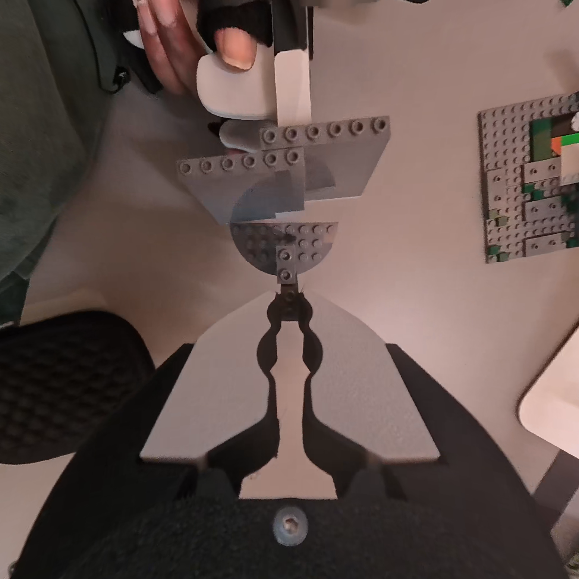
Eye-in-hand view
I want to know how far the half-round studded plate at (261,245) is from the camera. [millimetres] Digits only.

159

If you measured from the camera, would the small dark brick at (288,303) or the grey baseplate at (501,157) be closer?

small dark brick

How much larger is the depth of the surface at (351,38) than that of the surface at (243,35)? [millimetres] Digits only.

114

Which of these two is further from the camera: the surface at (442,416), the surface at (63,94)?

surface at (63,94)

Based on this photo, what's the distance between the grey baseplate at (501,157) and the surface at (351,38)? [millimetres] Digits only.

160

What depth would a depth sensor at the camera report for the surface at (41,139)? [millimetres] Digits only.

183

